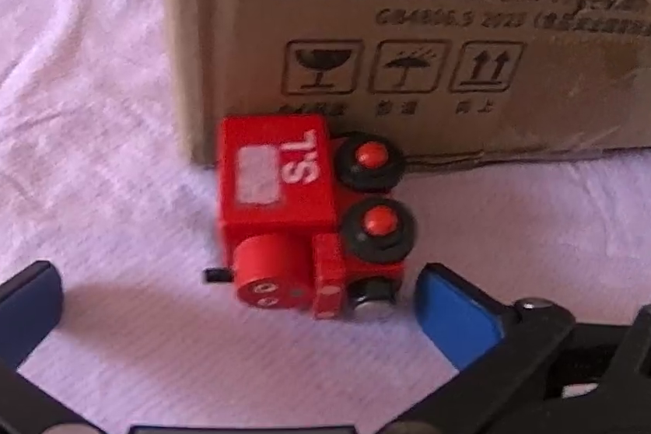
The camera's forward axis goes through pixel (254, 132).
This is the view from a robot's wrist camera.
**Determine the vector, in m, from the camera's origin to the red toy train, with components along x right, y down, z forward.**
[0.017, 0.022, 0.138]

